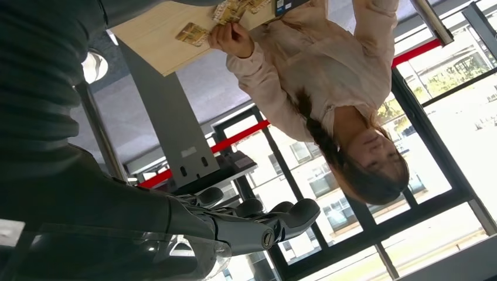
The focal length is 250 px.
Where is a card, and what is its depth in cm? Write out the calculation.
Location: (194, 34)
Edges: (188, 43), (197, 25)
Size in the image = √((197 - 188)² + (43 - 25)²) = 20 px
Actual size ≈ 4.8 cm
Distance = focal length · actual size / size in the image = 250 · 4.8 / 20 = 60.0 cm
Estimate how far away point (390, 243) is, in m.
3.120
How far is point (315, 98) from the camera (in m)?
0.801
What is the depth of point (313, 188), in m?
3.527
